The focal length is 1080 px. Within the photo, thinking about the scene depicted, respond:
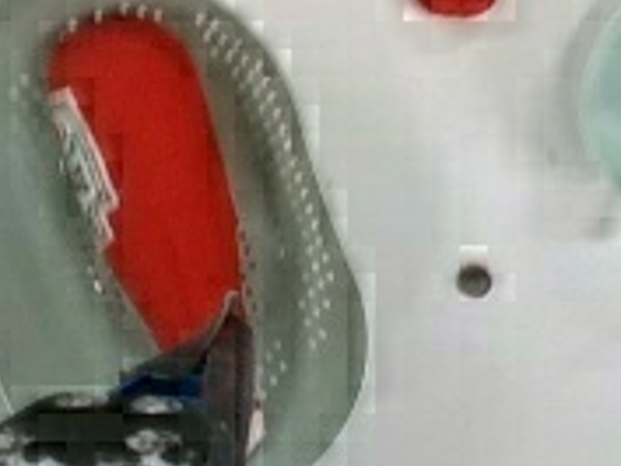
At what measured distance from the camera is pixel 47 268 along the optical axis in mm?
535

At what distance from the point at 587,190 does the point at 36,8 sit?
0.941ft

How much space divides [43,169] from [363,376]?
0.618 ft

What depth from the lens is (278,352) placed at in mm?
538

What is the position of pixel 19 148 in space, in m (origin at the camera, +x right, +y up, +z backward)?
(-0.144, 0.042, -0.532)

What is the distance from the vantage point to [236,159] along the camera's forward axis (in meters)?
0.530

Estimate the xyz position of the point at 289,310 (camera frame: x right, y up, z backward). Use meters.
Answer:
(-0.010, -0.038, -0.537)

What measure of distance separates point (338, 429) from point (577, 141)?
0.185 metres

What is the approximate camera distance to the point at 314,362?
0.540 m

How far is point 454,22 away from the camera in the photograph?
530 mm

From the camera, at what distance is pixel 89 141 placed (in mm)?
503

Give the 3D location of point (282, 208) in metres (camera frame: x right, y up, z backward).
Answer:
(-0.014, 0.012, -0.532)

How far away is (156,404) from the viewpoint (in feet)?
0.410

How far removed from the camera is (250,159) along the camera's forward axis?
52.7cm

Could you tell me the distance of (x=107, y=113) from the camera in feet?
1.643
